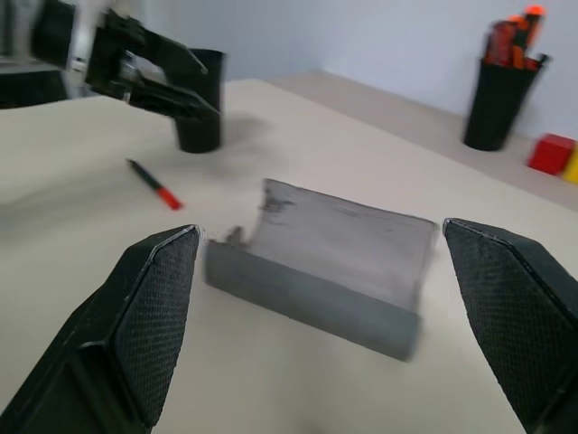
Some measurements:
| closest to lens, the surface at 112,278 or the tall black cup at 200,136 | surface at 112,278 |
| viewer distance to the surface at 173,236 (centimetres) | 9 |
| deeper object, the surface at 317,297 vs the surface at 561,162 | surface at 561,162 |
